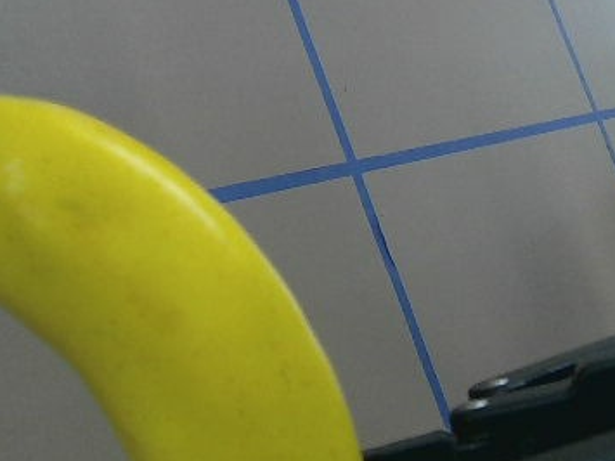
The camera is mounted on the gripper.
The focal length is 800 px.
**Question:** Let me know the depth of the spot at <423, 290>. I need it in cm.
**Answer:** 58.1 cm.

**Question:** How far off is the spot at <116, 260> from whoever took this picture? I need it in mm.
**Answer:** 125 mm.

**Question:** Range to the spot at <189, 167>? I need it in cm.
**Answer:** 46.7 cm.

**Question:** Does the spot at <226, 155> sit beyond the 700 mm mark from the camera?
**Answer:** No.

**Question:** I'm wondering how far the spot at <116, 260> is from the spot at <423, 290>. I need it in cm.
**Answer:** 47.1 cm.

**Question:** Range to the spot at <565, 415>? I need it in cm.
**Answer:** 13.3 cm.

